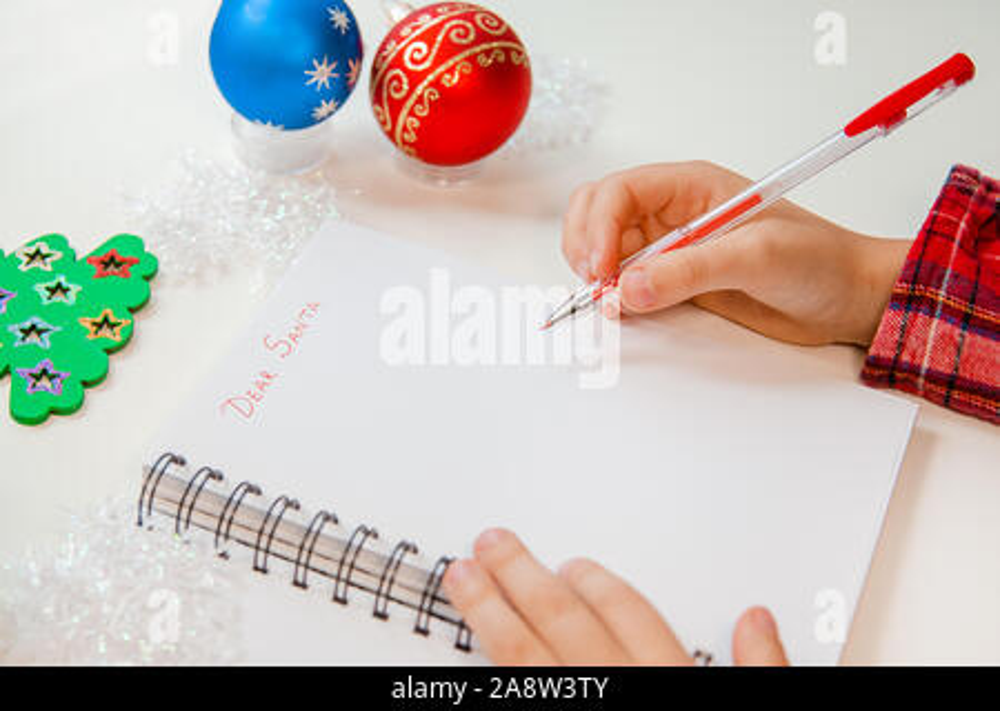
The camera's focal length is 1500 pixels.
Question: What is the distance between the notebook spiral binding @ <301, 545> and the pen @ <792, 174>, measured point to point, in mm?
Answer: 168 millimetres

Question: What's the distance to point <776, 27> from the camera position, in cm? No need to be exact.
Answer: It's roughly 55 centimetres from the lens.

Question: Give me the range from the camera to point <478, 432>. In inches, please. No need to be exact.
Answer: Close to 16 inches.

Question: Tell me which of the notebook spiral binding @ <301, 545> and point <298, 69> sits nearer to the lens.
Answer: The notebook spiral binding @ <301, 545>.

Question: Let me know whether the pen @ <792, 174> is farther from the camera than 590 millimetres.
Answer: No.

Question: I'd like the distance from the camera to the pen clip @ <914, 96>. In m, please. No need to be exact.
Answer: It's roughly 0.40 metres from the lens.

